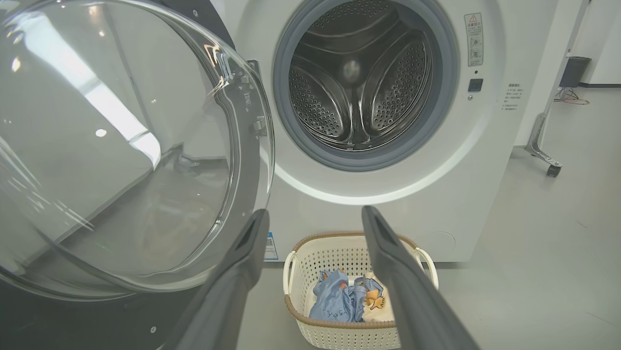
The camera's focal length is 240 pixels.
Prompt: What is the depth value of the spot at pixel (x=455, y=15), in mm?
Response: 377 mm

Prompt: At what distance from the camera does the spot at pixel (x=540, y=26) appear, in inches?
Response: 14.1 in

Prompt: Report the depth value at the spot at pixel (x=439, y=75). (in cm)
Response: 42.4 cm

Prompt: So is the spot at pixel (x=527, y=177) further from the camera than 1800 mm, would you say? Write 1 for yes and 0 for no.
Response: 0

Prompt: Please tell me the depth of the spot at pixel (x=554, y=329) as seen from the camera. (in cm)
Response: 46.0 cm

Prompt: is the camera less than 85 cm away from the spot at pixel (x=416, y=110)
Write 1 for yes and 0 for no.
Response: 1

